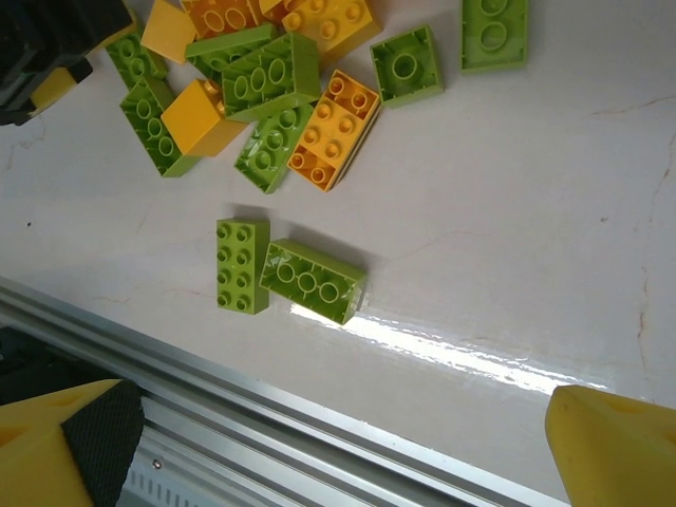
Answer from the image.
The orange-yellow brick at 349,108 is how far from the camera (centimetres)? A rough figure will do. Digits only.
24
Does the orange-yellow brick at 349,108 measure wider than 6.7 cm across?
No
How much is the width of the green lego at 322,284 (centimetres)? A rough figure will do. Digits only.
4
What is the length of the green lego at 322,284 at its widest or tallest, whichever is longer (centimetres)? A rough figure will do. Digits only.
7
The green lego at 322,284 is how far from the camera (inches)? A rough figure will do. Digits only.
10
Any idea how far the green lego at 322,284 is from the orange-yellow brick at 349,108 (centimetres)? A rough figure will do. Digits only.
11
